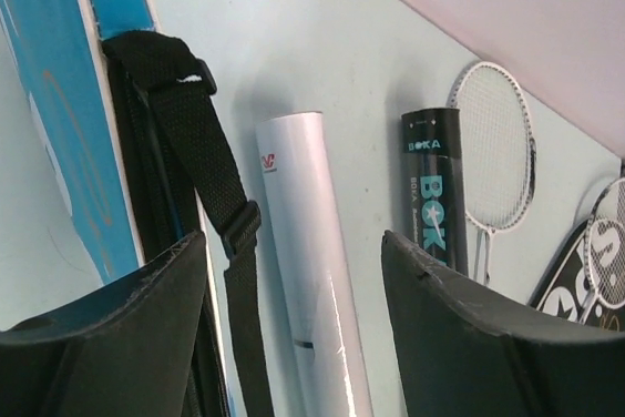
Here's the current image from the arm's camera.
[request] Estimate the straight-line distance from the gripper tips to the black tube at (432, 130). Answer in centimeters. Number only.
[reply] 37.1
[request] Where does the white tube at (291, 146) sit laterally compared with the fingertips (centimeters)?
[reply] left: 0.4
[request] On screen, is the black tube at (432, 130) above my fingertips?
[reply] yes
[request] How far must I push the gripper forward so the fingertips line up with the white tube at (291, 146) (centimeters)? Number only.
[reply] 19.4
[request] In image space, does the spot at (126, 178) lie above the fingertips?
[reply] yes
